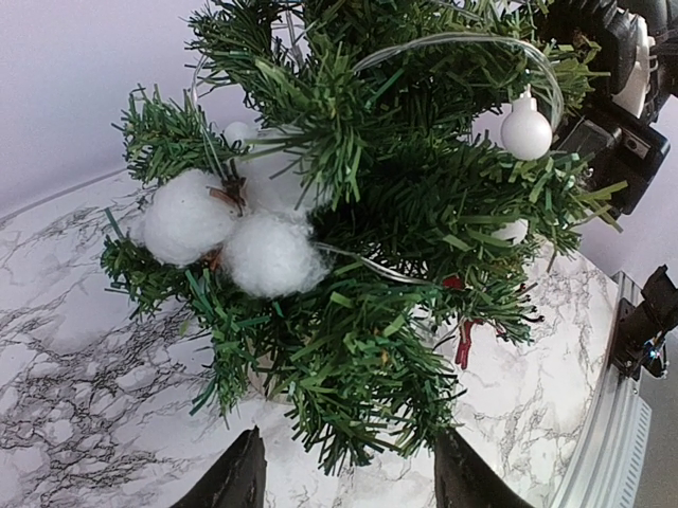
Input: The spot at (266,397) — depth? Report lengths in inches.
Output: 11.8 inches
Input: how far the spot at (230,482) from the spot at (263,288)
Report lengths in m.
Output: 0.062 metres
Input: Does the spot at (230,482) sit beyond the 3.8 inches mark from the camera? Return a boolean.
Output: False
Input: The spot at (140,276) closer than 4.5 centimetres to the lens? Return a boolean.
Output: False
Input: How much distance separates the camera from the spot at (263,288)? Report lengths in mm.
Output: 113 millimetres
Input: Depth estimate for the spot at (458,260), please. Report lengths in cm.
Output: 11.5 centimetres
